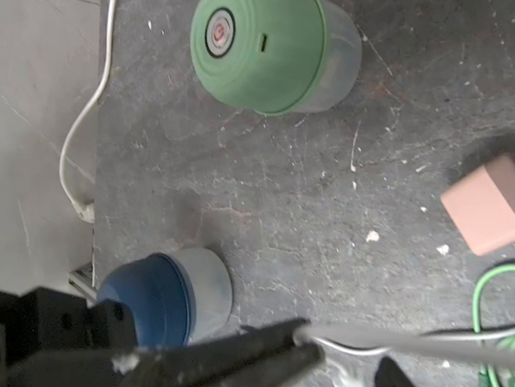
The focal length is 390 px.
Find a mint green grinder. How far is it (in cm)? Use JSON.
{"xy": [274, 40], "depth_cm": 22.8}
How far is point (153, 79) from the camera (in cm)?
50.5
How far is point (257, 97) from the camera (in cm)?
25.1
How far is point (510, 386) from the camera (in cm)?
23.6
